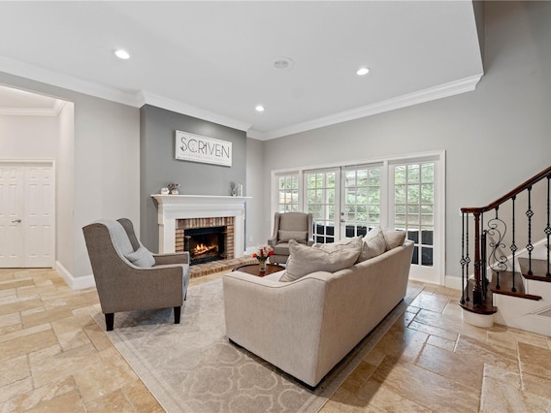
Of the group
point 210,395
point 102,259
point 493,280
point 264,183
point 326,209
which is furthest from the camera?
point 264,183

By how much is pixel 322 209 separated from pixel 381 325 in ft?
9.55

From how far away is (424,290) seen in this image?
3.58m

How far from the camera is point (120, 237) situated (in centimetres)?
265

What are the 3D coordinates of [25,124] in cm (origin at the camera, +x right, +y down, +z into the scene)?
(-451, -148, 460)

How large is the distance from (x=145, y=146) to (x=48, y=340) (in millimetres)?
2836

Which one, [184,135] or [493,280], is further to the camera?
[184,135]

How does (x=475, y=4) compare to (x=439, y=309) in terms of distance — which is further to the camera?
(x=439, y=309)

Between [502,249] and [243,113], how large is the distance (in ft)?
14.9

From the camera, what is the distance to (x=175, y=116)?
440 centimetres

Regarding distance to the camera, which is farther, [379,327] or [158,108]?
[158,108]

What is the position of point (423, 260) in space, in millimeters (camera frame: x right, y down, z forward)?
(2309, 842, 4010)

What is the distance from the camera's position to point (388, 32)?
2.55m

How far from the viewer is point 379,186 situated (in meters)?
4.42

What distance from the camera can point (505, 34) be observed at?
3283mm

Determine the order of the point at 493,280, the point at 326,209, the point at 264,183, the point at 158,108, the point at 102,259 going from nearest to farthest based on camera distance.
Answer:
the point at 102,259 < the point at 493,280 < the point at 158,108 < the point at 326,209 < the point at 264,183

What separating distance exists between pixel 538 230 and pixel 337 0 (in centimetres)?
343

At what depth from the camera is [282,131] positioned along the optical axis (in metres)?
5.81

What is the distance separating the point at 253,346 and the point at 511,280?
9.86 feet

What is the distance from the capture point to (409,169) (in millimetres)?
4115

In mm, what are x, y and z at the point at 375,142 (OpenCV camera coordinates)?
(1722, -1108, 4406)

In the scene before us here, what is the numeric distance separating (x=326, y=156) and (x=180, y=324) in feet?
12.7

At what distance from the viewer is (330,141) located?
5.03 meters
